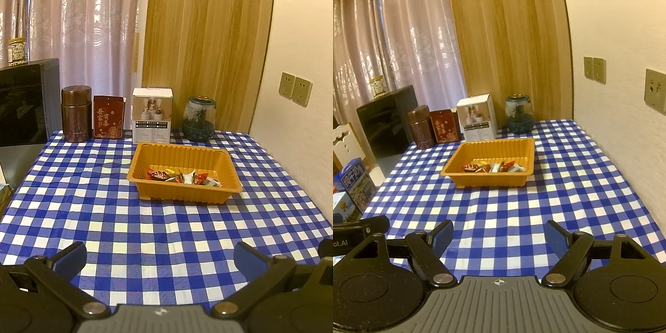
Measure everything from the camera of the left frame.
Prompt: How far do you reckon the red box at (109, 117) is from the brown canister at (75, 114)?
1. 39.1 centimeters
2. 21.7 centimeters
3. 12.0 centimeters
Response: 3. 12.0 centimeters

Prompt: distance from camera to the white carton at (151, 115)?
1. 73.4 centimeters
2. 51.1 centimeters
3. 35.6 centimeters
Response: 1. 73.4 centimeters

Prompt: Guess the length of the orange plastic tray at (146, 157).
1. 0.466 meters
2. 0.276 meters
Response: 2. 0.276 meters

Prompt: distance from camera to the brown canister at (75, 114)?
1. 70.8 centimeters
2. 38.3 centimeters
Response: 1. 70.8 centimeters

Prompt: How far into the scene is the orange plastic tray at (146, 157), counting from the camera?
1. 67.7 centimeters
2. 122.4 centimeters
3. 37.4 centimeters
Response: 1. 67.7 centimeters

